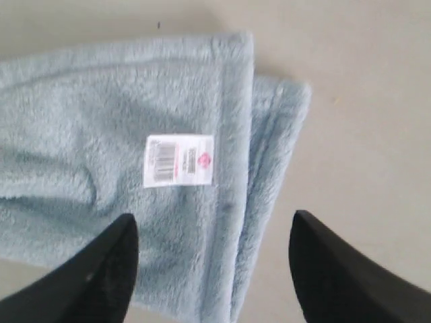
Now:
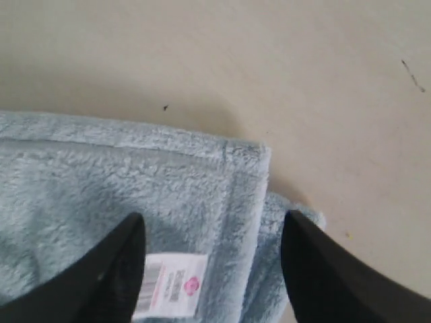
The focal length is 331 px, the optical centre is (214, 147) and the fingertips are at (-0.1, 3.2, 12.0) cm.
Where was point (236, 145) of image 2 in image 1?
[221, 39]
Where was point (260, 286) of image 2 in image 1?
[263, 155]
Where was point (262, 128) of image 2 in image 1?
[244, 19]
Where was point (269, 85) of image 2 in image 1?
out of view
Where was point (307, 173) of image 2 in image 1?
[289, 51]
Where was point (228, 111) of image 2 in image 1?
[212, 13]
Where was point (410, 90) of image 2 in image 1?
out of view
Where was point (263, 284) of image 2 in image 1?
[265, 152]
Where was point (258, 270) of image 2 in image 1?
[260, 143]
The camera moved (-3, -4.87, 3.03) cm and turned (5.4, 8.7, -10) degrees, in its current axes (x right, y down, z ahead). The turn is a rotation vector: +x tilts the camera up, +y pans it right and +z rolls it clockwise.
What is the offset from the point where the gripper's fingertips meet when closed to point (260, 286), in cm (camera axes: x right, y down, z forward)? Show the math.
In image 1: (263, 155)
Lens distortion: small
Corrected for the turn = (263, 155) rotated by (-5.4, -8.7, 10) degrees = (208, 190)
Parallax in y = 190 - 286 = -96 px
Pixels from centre = 190 - 147 = 43 px
Depth = (focal length * move down - pixels from centre * move ahead) / parallax = (331 * (-4.87) - 43 * 3.03) / (-96) = (-1611.97 - 130.29) / (-96) = -1742.26 / (-96) = 18.1 cm
Right of the camera = (x - centre x) * depth / focal length = (260 - 214) * 18.1 / 331 = 2.5 cm
Down from the camera = (y - centre y) * depth / focal length = (286 - 147) * 18.1 / 331 = 7.6 cm
Offset = (right, down, depth) - fingertips = (2.5, 7.6, 18.1) - (-0.1, 3.2, 12.0) = (2.6, 4.4, 6.1) cm
If I closed now, would that point be between the fingertips? no
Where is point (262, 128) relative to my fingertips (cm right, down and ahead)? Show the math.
In image 1: (244, 19)
Lens distortion: small
Corrected for the turn = (244, 19) rotated by (-5.4, -8.7, 10) degrees = (212, 57)
Parallax in y = 57 - 128 = -71 px
Pixels from centre = 57 - 147 = -90 px
Depth = (focal length * move down - pixels from centre * move ahead) / parallax = (331 * (-4.87) - (-90) * 3.03) / (-71) = (-1611.97 - (-272.7)) / (-71) = -1339.27 / (-71) = 18.9 cm
Right of the camera = (x - centre x) * depth / focal length = (262 - 214) * 18.9 / 331 = 2.7 cm
Down from the camera = (y - centre y) * depth / focal length = (128 - 147) * 18.9 / 331 = -1.1 cm
Offset = (right, down, depth) - fingertips = (2.7, -1.1, 18.9) - (-0.1, 3.2, 12.0) = (2.8, -4.3, 6.9) cm
If I closed now, would that point be between the fingertips? no
